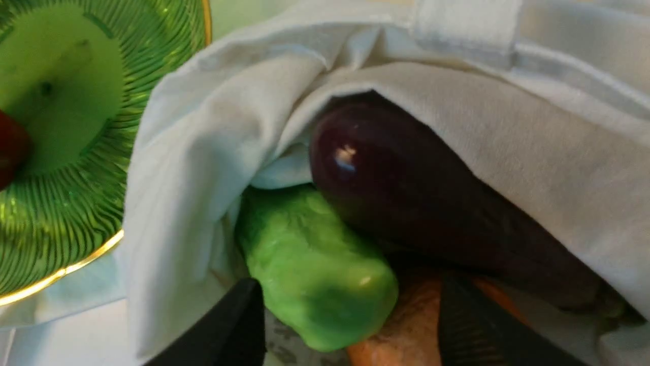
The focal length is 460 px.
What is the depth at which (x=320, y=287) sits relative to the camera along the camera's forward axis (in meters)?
0.128

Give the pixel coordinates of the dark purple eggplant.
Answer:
[406,193]

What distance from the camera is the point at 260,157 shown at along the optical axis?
0.444 ft

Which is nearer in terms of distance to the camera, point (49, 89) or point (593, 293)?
point (593, 293)

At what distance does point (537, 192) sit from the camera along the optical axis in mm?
125

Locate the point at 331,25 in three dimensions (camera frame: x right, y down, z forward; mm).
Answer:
(-1, -49, 135)

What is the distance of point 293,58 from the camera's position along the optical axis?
5.61 inches

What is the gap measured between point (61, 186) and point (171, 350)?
22.0 centimetres

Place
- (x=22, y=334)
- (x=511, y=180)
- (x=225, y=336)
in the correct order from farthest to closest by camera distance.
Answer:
(x=22, y=334), (x=511, y=180), (x=225, y=336)

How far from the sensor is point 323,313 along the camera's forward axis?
5.06 inches

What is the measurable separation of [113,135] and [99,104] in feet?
0.078

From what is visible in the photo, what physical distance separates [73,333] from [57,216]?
0.209ft

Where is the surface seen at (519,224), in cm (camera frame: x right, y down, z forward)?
(5.2, 0.9, 13.0)

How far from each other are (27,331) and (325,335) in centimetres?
20.4

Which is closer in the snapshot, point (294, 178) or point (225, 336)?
point (225, 336)

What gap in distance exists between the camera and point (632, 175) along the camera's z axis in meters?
0.127

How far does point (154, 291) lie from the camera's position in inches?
5.18

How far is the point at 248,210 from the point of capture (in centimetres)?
15.0
